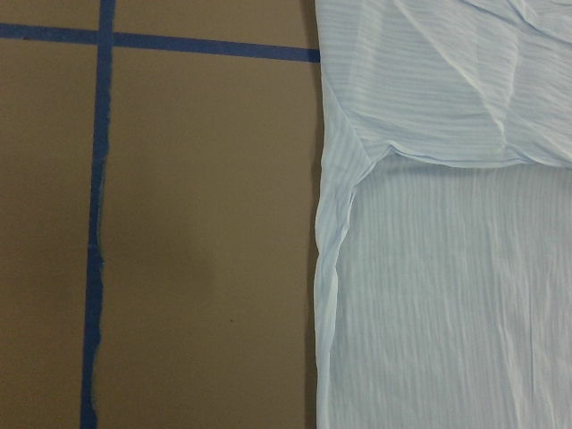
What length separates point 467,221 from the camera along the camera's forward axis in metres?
0.302

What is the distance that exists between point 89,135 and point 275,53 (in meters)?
0.135

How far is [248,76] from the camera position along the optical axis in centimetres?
28.4

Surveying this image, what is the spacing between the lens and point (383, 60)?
30.1 centimetres

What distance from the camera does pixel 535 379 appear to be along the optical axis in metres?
0.297

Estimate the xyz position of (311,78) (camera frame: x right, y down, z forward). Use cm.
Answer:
(1.8, -9.7, 29.2)

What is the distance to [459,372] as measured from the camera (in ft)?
0.942

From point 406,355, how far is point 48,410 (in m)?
0.223

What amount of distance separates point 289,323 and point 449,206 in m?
0.141

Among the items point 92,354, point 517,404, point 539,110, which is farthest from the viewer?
point 539,110

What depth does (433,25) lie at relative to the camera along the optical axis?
0.312 metres

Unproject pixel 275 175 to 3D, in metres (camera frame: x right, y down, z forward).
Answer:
(-0.007, -0.028, 0.280)

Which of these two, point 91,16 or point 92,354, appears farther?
point 91,16

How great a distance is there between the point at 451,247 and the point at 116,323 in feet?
0.752

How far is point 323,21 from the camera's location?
0.297 meters

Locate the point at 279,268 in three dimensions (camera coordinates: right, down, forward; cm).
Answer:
(-0.5, 3.4, 27.3)

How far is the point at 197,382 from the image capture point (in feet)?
0.841

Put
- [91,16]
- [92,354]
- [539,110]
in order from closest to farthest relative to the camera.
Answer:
1. [92,354]
2. [91,16]
3. [539,110]

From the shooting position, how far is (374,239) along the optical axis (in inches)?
11.30

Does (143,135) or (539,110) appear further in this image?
(539,110)

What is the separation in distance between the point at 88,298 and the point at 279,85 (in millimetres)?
184

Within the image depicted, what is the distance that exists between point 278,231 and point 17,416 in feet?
0.612

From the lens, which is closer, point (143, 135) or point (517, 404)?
point (143, 135)
